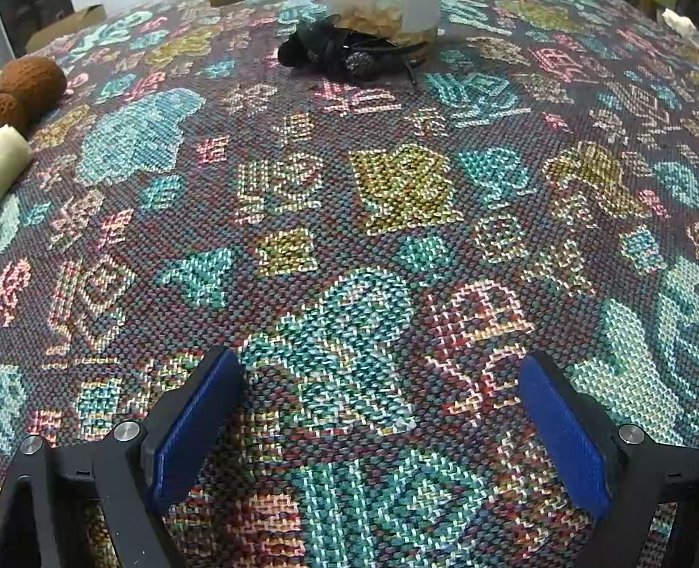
Q: The patterned tablecloth at x=405, y=186 — depth in mm? Answer in JSON.
A: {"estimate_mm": 156}
Q: Work out how far the surface at x=144, y=93 is from the camera's viewpoint. [mm] Answer in JSON.
A: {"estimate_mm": 221}
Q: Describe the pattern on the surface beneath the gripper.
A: It has scattered geometric and irregular motifs in teal, pink, gold and cream on a dark purplish background.
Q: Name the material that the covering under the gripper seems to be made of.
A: Woven fabric
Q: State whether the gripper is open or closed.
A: Open
